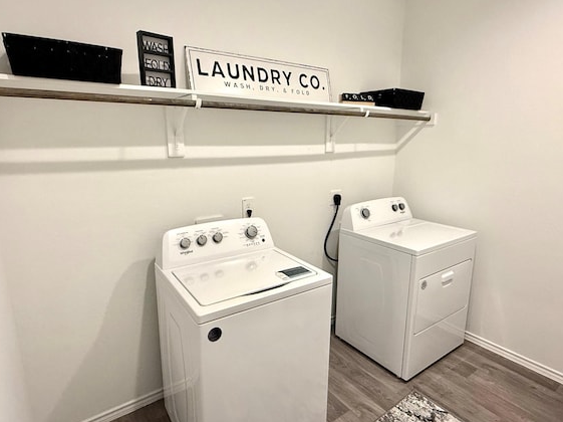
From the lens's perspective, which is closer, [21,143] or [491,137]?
[21,143]

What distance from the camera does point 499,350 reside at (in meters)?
2.21

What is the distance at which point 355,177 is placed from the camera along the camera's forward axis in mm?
2422

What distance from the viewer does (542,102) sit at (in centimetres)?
186

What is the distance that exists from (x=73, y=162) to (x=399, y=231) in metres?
1.83

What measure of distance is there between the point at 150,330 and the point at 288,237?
943mm

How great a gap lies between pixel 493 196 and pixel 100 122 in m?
2.24

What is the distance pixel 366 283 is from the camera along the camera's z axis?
2098mm

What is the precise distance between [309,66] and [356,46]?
479mm

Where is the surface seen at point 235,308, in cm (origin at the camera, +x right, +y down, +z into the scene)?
(-16, 35, 120)

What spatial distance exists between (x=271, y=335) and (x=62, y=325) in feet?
3.11

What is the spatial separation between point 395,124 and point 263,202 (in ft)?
4.31

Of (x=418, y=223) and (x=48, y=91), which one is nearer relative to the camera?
(x=48, y=91)

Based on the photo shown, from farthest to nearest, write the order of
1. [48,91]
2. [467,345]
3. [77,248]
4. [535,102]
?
1. [467,345]
2. [535,102]
3. [77,248]
4. [48,91]

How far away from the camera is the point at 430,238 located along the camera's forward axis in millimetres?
2014

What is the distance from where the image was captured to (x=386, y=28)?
2.40 m

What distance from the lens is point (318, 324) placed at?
145 cm

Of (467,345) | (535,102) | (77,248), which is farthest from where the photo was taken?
(467,345)

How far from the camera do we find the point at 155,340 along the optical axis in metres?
1.75

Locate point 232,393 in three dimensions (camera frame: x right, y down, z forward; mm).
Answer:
(-185, 684, 1269)

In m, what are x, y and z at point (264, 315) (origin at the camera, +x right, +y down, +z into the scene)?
(-0.06, 0.40, 1.28)

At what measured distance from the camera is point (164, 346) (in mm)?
1624

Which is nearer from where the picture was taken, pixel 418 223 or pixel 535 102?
pixel 535 102
